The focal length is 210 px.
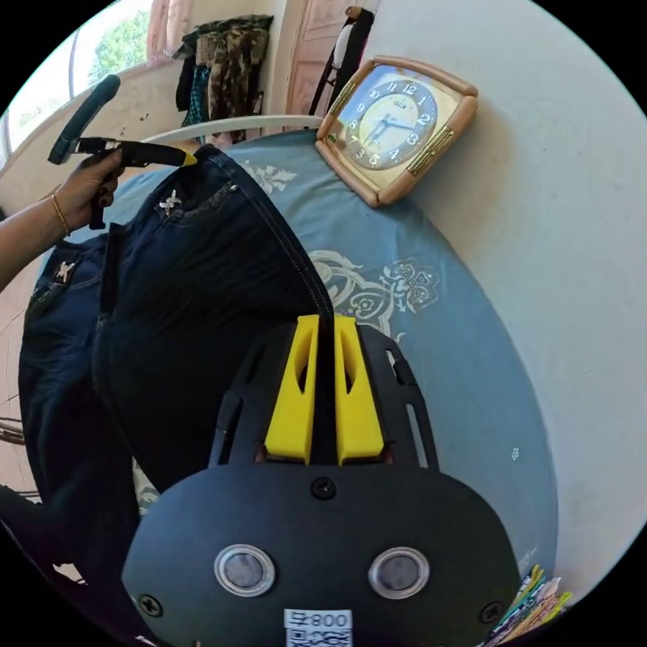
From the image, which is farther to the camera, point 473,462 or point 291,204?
point 291,204

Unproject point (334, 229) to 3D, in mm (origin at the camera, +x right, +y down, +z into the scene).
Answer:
(17, -147, 315)

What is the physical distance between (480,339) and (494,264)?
0.713 feet

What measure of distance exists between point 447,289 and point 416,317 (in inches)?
3.52

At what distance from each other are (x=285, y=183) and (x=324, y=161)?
5.38 inches

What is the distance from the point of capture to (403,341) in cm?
26.2

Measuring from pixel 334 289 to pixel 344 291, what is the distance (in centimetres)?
1.3

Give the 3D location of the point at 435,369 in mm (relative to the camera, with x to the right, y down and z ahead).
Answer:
(145, 59, 251)

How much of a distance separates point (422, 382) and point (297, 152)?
52.5cm

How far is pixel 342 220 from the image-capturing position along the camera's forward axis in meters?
0.326

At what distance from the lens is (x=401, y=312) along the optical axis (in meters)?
0.276

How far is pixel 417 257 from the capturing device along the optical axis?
32.3 centimetres

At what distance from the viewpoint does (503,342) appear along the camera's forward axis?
292 mm

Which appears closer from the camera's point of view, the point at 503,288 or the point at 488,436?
the point at 488,436

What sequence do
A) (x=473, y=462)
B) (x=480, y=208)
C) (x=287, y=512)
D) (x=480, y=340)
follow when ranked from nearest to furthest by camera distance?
1. (x=287, y=512)
2. (x=473, y=462)
3. (x=480, y=340)
4. (x=480, y=208)

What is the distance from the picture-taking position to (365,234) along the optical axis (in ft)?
1.057

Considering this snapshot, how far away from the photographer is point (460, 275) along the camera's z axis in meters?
0.328

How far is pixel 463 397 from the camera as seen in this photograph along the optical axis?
24.1 centimetres

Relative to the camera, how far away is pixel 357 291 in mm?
277

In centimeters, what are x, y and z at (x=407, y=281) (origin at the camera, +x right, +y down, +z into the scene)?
(12.5, -6.1, 29.9)

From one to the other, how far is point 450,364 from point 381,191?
0.309 meters

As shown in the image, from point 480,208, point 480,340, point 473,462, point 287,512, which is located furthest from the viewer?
point 480,208
